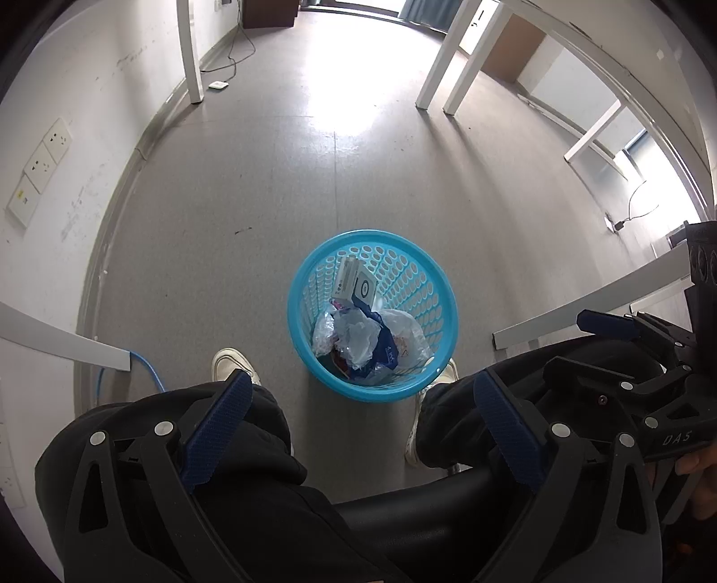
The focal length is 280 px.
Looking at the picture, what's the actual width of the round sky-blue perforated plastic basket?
26.7 cm
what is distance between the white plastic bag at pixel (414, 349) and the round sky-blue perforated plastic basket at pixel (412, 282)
13.3 cm
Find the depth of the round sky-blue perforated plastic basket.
51.5 cm
